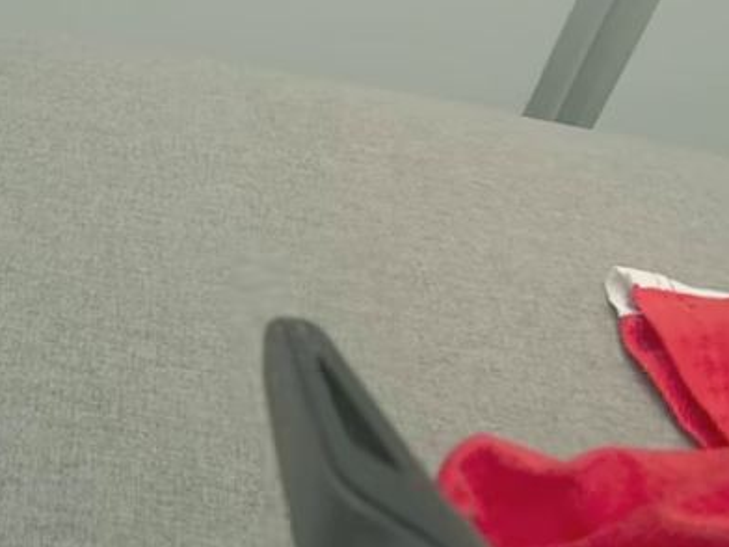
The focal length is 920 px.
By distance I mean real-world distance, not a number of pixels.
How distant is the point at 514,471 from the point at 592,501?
0.018 m

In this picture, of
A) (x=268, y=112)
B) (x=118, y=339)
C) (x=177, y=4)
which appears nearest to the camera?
(x=118, y=339)

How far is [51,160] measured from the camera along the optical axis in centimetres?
34.4

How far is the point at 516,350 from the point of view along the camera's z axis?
33.2 centimetres

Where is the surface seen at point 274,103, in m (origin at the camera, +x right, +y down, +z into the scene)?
(-0.043, -0.084, 0.459)

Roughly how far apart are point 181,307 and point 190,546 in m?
0.091

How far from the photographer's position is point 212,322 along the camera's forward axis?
292 mm

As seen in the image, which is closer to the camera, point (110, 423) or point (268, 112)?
point (110, 423)

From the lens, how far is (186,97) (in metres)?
0.437

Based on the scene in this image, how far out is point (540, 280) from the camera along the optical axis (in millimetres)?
374

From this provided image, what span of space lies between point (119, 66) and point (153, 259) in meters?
0.183

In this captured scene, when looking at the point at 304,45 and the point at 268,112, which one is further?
the point at 304,45

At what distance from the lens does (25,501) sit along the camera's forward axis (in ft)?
0.704

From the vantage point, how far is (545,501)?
0.239 metres

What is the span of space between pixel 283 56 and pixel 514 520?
0.645m

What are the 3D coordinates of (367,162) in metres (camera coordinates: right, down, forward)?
(0.000, -0.049, 0.422)

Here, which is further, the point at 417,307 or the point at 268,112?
the point at 268,112

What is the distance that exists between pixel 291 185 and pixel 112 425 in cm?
16.3

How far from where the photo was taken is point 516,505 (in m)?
0.239

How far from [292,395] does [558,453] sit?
0.214m

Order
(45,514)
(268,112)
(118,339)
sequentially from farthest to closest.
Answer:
(268,112), (118,339), (45,514)

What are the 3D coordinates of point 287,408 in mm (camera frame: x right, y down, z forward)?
(-8, 14, 98)

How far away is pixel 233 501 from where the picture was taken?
0.240 m
